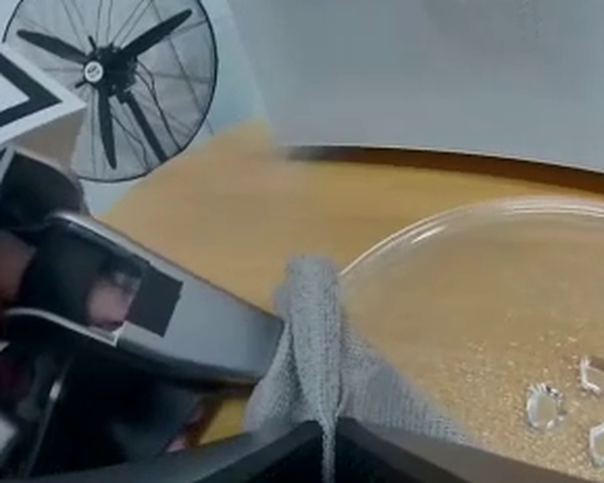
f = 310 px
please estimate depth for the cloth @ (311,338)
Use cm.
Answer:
Approximately 11.6 cm
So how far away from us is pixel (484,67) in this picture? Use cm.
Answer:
Approximately 18.0 cm
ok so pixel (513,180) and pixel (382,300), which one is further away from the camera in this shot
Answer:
Pixel (513,180)
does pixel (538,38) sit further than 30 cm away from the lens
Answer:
No
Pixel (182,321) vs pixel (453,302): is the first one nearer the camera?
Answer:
Yes
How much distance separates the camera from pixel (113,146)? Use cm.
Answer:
Approximately 104.0 cm
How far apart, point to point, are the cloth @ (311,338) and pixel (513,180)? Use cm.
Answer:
Approximately 20.6 cm
